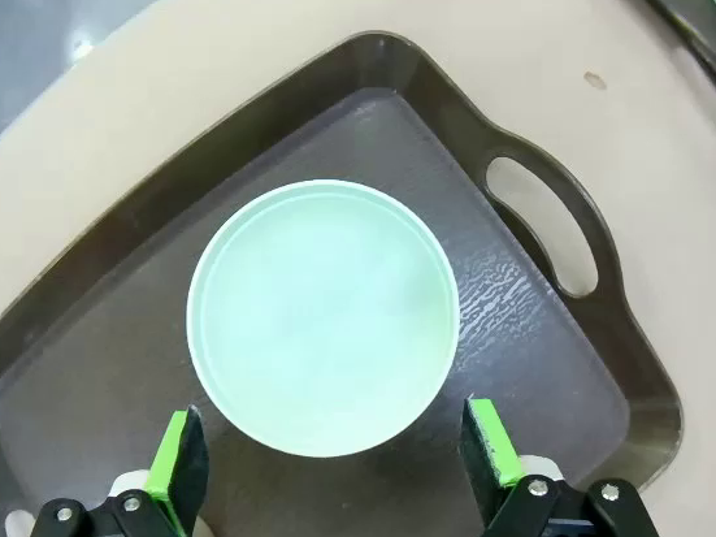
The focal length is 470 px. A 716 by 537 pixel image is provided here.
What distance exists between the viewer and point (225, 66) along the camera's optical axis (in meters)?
0.275

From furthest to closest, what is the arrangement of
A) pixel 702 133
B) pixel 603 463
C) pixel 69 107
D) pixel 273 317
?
1. pixel 69 107
2. pixel 702 133
3. pixel 603 463
4. pixel 273 317

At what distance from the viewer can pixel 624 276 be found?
0.236 metres

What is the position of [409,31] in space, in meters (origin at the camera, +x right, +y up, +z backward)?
(0.032, 0.148, -0.269)

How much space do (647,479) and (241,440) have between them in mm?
216

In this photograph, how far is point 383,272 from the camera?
7.48 inches

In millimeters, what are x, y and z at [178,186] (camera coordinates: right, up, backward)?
(-99, 46, -246)

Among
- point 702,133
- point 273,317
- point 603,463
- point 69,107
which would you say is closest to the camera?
point 273,317

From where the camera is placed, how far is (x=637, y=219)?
240 millimetres

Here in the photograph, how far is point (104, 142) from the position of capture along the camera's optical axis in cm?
27.4

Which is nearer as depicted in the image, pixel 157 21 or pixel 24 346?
pixel 24 346

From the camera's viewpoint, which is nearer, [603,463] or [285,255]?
[285,255]

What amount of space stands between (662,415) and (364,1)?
0.305m

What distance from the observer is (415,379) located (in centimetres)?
18.0

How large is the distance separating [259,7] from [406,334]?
0.790ft

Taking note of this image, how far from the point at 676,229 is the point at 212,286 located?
258 mm

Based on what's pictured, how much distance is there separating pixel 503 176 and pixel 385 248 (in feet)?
0.329

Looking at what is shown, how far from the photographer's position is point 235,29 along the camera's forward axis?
0.279 meters

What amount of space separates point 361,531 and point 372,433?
0.288 feet

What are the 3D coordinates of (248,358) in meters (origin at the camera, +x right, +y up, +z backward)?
(-0.045, -0.037, -0.189)

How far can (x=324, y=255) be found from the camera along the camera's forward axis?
19.5cm

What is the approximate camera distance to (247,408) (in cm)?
18.4

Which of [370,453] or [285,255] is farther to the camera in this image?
[370,453]
